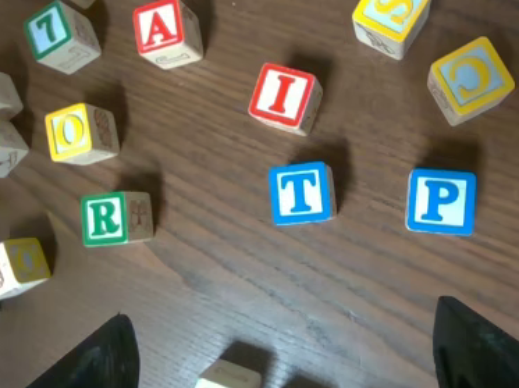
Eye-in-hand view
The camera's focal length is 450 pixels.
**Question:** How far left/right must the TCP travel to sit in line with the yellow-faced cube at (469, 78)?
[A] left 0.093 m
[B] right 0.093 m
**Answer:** B

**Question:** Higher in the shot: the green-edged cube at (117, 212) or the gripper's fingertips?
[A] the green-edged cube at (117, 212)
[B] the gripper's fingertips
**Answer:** A

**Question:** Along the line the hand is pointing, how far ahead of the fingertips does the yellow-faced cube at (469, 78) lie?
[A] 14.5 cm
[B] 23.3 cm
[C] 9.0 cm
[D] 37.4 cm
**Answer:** A

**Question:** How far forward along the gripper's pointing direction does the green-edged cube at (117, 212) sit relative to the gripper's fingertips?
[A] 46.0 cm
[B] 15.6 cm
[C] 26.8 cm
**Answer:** B

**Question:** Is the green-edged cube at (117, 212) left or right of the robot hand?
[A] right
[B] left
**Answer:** B

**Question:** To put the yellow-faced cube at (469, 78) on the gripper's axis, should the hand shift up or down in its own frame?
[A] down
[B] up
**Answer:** B

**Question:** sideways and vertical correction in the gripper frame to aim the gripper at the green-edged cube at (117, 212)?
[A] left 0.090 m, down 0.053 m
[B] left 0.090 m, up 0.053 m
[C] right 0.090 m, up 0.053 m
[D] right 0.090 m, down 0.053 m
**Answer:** A

